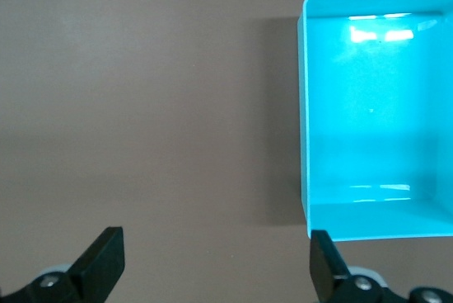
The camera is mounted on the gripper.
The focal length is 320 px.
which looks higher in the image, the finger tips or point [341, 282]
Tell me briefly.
The finger tips are higher in the image.
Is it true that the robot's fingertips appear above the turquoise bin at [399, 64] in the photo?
No.
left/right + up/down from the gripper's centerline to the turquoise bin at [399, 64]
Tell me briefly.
About 25.8 centimeters to the right and 10.6 centimeters up.
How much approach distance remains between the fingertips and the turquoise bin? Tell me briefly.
Looks like 33.7 centimeters.
